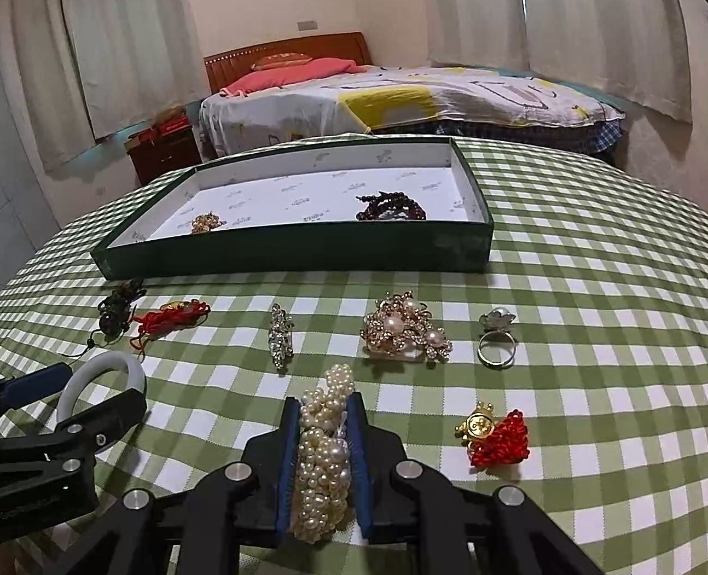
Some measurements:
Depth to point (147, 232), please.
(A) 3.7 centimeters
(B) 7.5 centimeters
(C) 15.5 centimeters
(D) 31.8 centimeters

D

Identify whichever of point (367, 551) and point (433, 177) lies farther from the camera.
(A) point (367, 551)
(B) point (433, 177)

B

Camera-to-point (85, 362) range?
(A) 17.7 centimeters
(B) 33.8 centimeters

A

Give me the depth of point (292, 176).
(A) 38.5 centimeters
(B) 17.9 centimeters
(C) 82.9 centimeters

A

